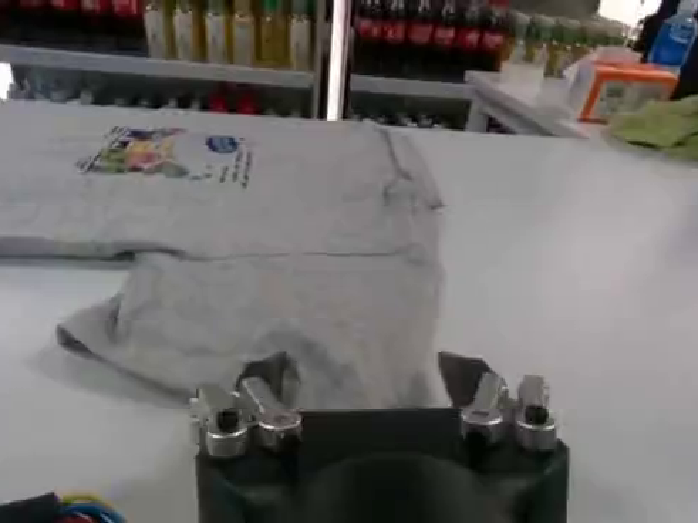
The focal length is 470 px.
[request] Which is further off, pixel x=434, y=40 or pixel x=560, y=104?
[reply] pixel x=434, y=40
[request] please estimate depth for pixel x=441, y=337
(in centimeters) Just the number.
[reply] 26.4
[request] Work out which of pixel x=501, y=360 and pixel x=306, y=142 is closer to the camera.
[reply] pixel x=501, y=360
